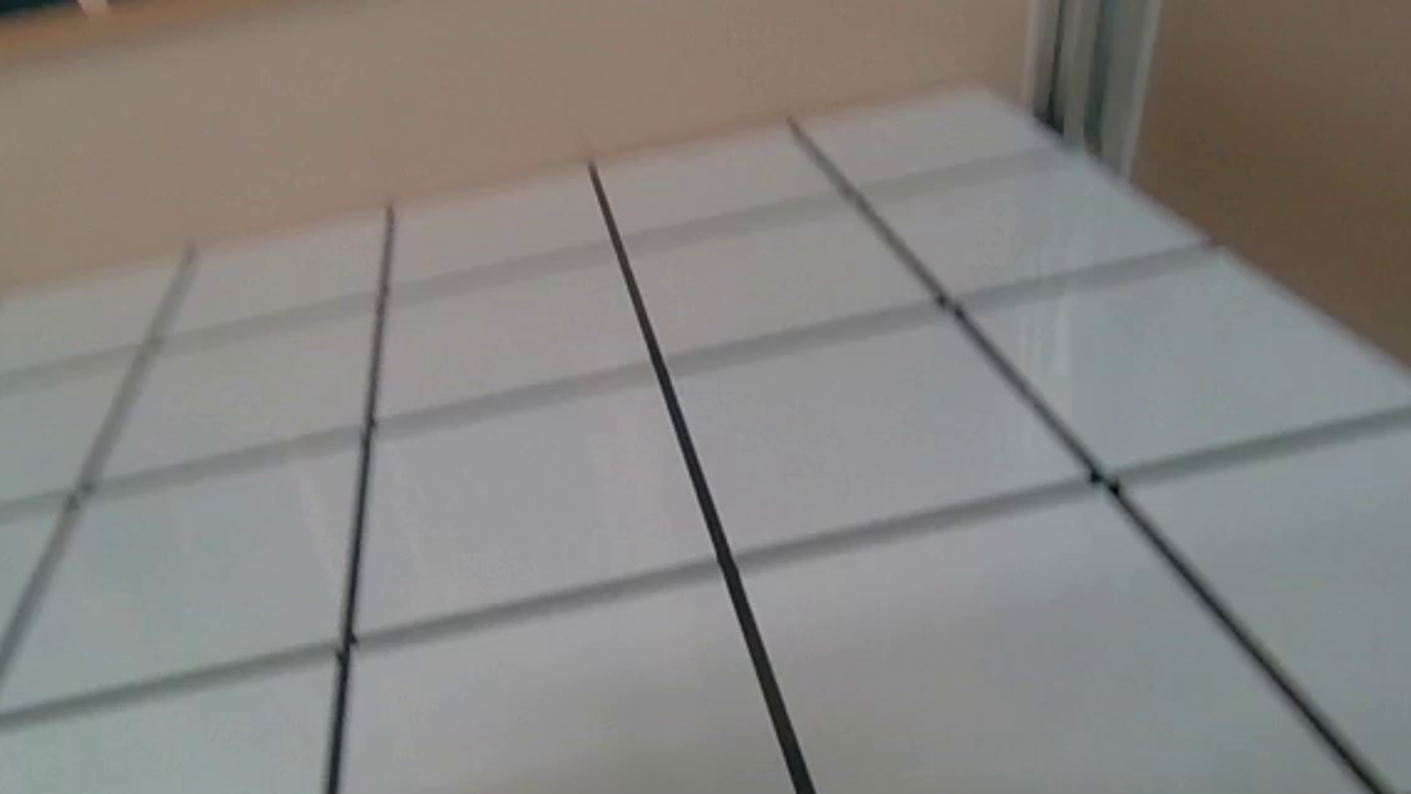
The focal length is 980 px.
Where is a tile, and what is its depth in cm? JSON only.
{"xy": [829, 437], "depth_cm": 28.5}
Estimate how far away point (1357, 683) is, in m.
0.196
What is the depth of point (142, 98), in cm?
43.6
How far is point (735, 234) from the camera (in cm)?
39.8
